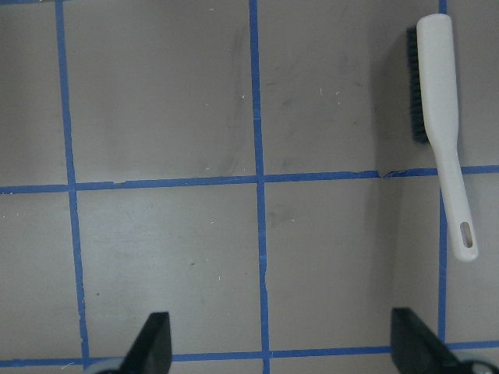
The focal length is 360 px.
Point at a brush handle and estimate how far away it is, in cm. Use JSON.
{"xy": [435, 42], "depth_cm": 40.6}
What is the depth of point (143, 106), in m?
0.461
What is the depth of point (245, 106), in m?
0.461
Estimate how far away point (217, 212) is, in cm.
47.3
